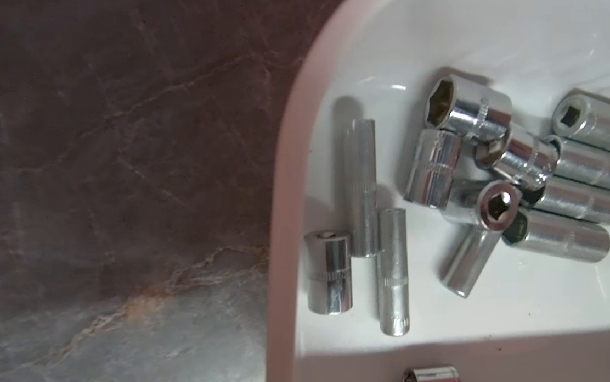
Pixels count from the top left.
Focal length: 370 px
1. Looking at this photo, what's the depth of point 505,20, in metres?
0.107
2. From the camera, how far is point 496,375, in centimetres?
15.8
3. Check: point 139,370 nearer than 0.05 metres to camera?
no
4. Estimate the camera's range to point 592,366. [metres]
0.167
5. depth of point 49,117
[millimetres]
125
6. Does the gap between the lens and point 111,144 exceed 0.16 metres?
no
